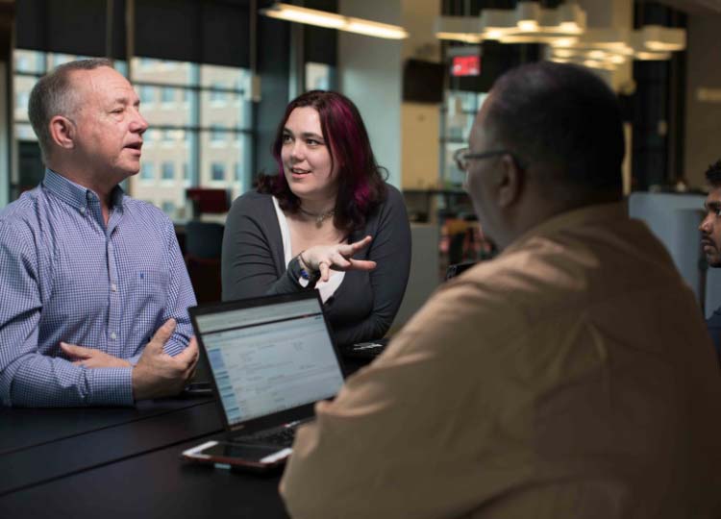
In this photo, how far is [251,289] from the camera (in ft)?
8.87

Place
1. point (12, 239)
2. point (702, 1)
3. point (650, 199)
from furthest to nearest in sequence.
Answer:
point (702, 1) → point (650, 199) → point (12, 239)

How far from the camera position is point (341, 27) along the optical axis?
9.89 meters

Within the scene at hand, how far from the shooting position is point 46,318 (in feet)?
6.77

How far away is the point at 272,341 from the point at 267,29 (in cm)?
1155

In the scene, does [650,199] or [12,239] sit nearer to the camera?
[12,239]

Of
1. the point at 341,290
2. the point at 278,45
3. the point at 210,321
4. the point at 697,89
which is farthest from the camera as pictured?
the point at 697,89

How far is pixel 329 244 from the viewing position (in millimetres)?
2822

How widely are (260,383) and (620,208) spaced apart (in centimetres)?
73

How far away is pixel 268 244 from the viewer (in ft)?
9.16

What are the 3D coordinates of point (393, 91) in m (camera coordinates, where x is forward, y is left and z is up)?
(12.85, -0.47, 2.39)

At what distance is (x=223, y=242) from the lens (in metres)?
2.86

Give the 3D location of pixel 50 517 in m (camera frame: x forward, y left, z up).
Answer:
(1.25, 0.43, -0.36)

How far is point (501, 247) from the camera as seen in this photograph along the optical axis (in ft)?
3.85

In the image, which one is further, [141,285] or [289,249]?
[289,249]

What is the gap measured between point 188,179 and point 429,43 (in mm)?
4055

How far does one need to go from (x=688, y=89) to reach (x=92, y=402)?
66.8ft

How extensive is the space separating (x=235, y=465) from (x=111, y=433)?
354 millimetres

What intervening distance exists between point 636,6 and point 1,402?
1884cm

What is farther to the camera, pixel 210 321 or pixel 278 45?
pixel 278 45

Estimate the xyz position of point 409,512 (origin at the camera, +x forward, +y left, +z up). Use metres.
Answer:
(1.03, -0.06, -0.29)

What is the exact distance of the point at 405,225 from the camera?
2928 millimetres

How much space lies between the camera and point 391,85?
42.2 feet
